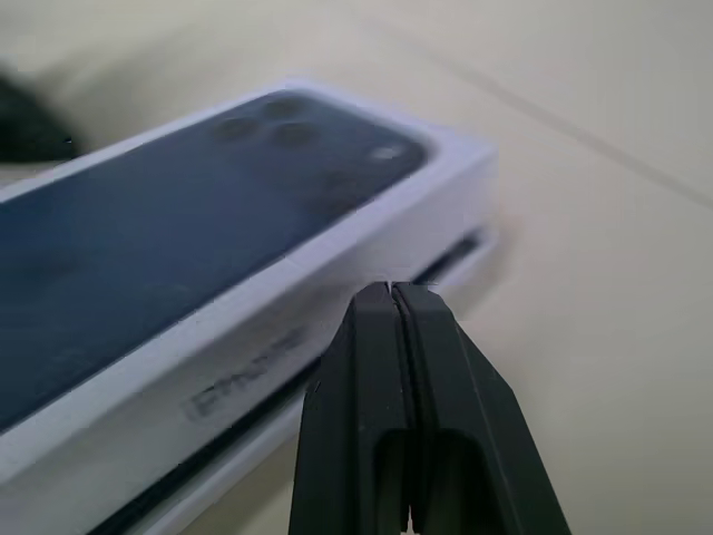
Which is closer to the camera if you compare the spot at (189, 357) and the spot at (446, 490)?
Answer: the spot at (446, 490)
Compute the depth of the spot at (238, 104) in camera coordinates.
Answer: approximately 0.163 metres
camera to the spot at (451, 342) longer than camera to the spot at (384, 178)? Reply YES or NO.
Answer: NO
